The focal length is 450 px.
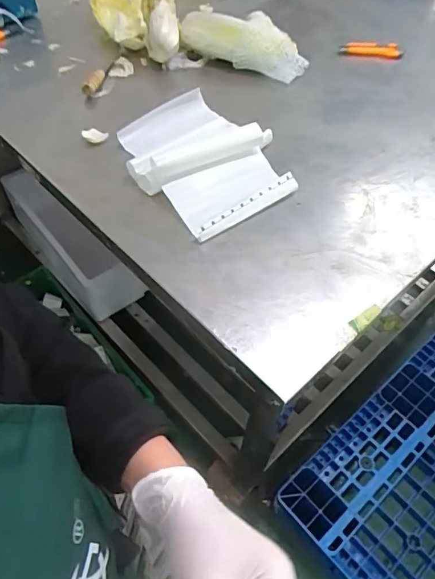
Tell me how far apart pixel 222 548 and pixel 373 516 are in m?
1.052

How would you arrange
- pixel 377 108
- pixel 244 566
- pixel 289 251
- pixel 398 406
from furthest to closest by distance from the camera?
pixel 398 406 → pixel 377 108 → pixel 289 251 → pixel 244 566

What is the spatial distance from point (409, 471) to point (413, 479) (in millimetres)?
22

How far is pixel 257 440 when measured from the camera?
1.247 m

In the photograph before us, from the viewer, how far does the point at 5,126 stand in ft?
3.034

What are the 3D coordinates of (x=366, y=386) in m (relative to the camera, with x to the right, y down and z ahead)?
(0.442, 0.288, 1.334)

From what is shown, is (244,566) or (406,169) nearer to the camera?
(244,566)

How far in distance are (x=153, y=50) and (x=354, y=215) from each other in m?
0.671

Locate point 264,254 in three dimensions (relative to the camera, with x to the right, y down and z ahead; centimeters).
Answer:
(7.7, -5.6, 73.7)

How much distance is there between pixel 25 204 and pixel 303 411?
109.1 cm

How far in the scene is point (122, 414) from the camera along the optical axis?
0.342 metres

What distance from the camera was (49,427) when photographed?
0.880 ft

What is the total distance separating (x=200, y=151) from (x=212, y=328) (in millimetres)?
334

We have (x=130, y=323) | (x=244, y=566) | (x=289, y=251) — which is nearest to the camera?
(x=244, y=566)

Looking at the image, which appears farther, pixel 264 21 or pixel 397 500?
pixel 397 500

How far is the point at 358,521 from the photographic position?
3.688 feet

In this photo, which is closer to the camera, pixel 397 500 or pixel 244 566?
pixel 244 566

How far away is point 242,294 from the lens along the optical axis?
0.686 metres

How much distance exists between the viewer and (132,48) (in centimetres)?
114.8

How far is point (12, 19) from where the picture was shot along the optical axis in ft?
4.057

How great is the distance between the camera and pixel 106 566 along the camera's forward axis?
0.975 feet

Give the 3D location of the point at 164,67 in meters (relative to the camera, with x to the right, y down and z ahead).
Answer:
(-0.129, -0.541, 1.115)
